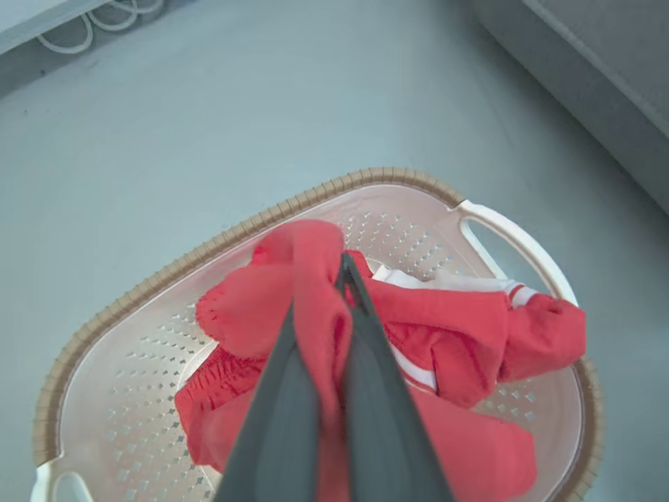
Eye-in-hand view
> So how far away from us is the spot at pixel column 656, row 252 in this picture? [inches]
15.0 in
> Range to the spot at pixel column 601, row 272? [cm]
37.3 cm
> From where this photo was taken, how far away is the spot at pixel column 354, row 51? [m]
0.445 m
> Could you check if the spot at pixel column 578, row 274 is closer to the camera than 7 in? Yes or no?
no
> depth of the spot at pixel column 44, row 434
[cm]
17.8 cm
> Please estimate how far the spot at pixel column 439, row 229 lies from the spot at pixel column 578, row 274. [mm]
231 mm
